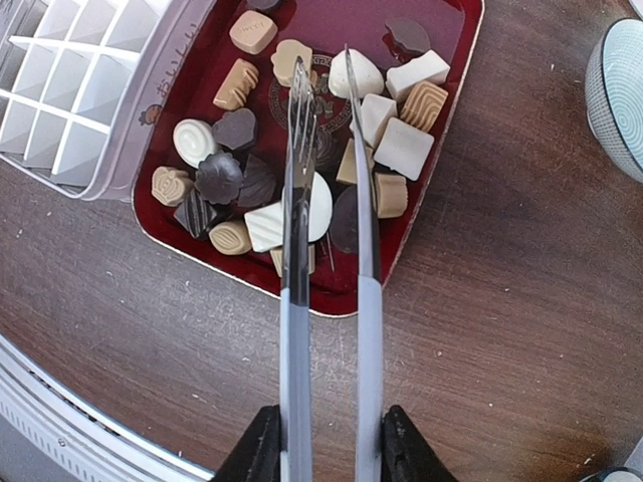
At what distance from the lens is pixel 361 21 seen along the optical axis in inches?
7.55

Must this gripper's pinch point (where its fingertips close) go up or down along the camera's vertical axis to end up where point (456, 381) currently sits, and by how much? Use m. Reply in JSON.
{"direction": "down", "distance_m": 0.042}

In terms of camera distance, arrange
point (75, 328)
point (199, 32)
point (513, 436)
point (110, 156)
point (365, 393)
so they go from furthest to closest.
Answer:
point (75, 328)
point (513, 436)
point (199, 32)
point (110, 156)
point (365, 393)

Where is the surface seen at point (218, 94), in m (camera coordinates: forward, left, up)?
(0.182, 0.063, 0.084)

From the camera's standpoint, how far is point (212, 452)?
0.225 metres

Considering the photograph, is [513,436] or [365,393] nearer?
[365,393]

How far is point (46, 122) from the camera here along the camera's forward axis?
173mm

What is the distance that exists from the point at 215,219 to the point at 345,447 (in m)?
0.182

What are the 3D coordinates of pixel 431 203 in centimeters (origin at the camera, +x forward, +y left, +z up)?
(19.9, -6.3, 2.1)

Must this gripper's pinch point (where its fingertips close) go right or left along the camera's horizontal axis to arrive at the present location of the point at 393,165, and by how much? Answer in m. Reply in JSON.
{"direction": "right", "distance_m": 0.034}

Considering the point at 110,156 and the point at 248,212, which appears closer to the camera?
the point at 110,156

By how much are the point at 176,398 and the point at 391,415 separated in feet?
0.680

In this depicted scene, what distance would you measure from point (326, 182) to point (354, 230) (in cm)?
3.1

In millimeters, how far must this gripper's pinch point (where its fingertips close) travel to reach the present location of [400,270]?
124

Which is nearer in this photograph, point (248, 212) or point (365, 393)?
point (365, 393)

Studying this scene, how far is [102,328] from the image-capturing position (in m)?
0.225

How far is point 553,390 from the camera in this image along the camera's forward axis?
20.0 cm

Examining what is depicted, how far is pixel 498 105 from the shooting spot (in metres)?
0.190

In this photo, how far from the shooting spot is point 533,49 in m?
0.184

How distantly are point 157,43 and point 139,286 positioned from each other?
16.3 cm

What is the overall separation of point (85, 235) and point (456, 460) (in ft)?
1.098

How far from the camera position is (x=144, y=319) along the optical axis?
0.220m

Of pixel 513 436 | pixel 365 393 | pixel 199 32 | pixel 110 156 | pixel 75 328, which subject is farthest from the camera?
pixel 75 328

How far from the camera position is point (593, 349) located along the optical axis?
0.642ft

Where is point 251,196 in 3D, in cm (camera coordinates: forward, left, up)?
(18.1, 4.0, 2.3)

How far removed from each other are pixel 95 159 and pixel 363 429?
228 millimetres

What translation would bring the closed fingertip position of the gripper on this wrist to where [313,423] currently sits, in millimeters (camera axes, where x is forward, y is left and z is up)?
(126, 11, -77)
